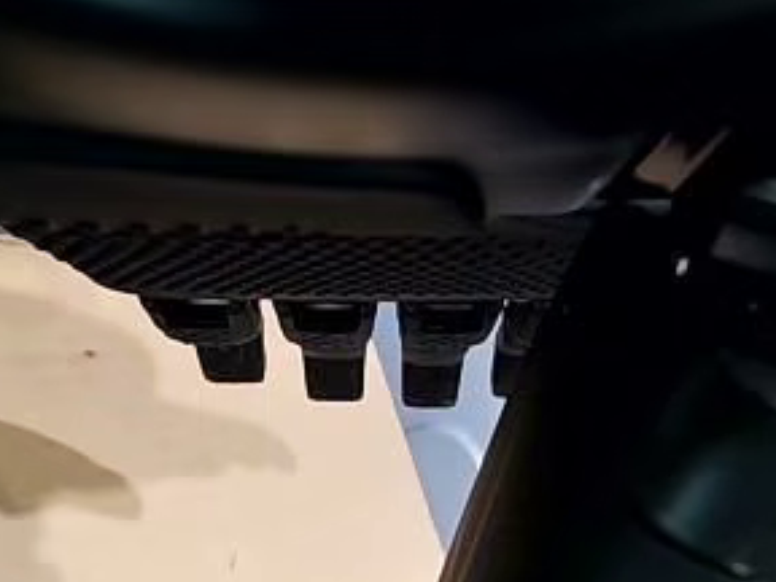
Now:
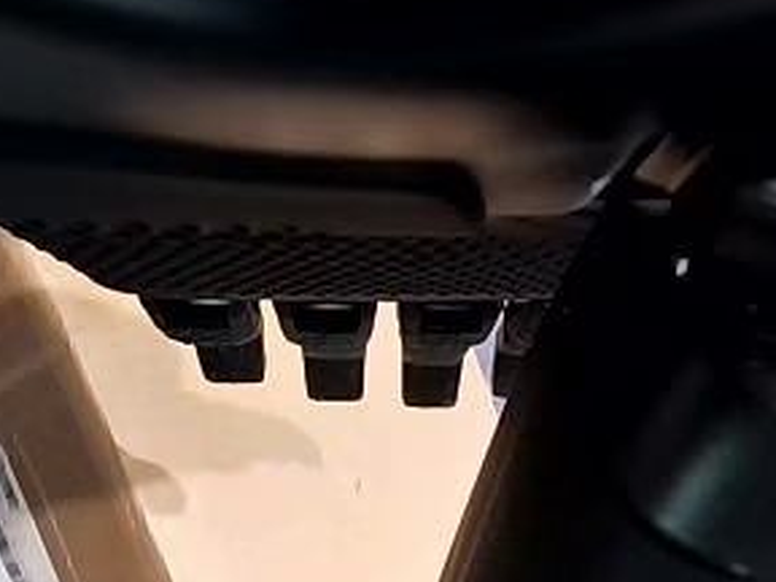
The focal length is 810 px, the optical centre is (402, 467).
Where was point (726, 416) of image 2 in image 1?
on the gripper
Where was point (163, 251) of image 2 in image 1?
on the gripper
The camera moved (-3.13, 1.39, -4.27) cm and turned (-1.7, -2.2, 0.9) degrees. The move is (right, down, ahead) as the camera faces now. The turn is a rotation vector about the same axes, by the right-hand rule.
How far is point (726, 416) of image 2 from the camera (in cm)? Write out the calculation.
In image 1: it moves with the camera, so can't triangulate
Estimated depth: about 4.9 cm
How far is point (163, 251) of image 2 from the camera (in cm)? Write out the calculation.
In image 1: it moves with the camera, so can't triangulate
Estimated depth: about 8.1 cm
